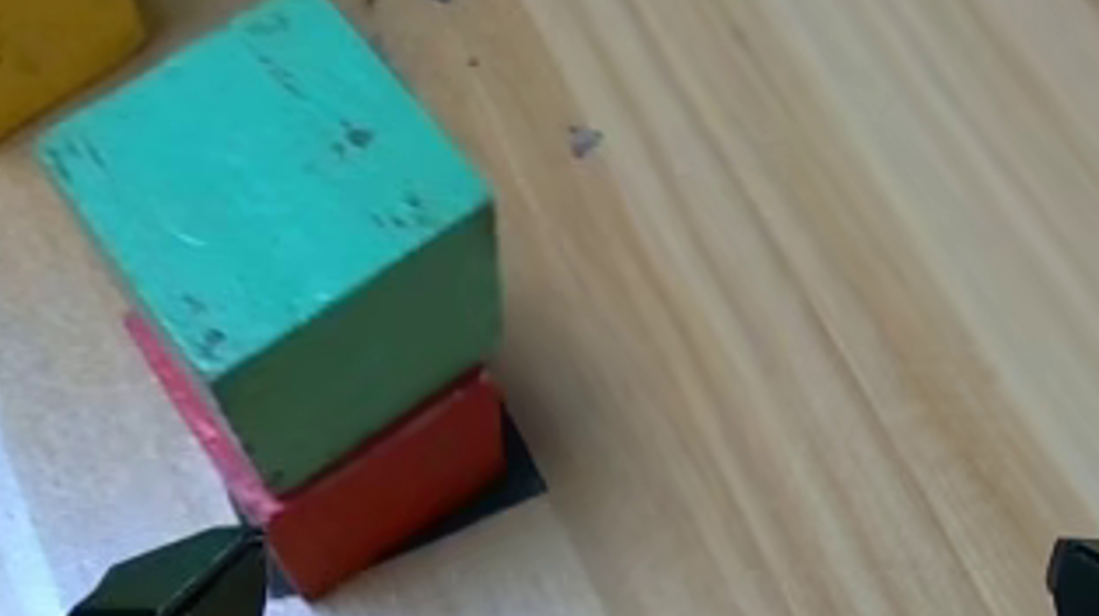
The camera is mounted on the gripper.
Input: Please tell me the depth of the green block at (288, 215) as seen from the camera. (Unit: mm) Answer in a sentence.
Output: The distance between the lens and the green block at (288, 215) is 161 mm.
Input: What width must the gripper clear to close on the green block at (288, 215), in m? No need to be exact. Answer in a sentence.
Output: From the image, the width of the green block at (288, 215) is estimated at 0.04 m.
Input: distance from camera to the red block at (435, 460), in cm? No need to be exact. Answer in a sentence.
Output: The red block at (435, 460) has a depth from the camera of 21 cm.
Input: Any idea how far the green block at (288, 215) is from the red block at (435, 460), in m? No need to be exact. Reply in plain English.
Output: Straight-line distance, the green block at (288, 215) to the red block at (435, 460): 0.06 m.
